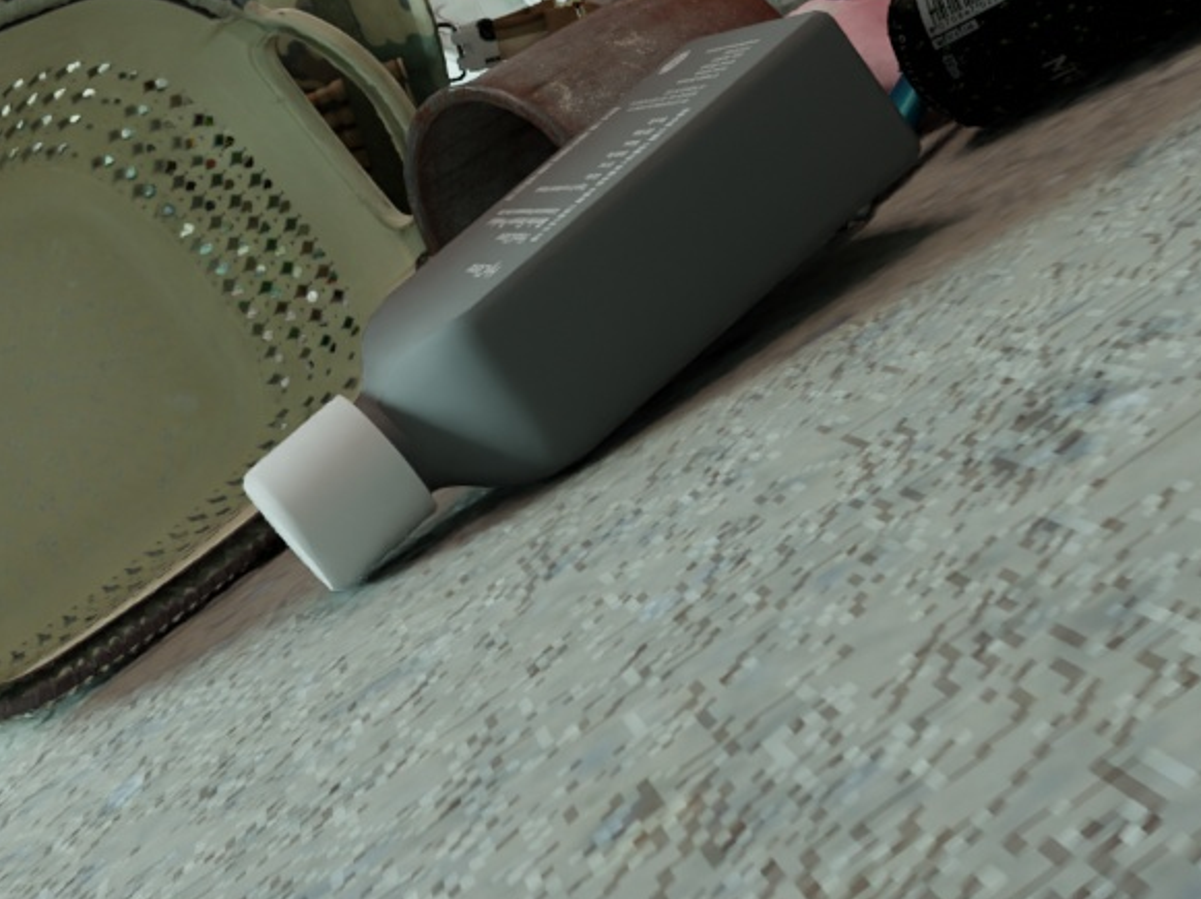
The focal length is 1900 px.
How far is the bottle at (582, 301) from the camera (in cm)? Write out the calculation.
Edges: (288, 544), (867, 63)
Real size ≈ 18.6 cm
Apparent size = √((867 − 288)² + (544 − 63)²) = 753 px
Distance from the camera = focal length × real size ÷ apparent size = 1900 × 18.6 ÷ 753 = 46.9 cm
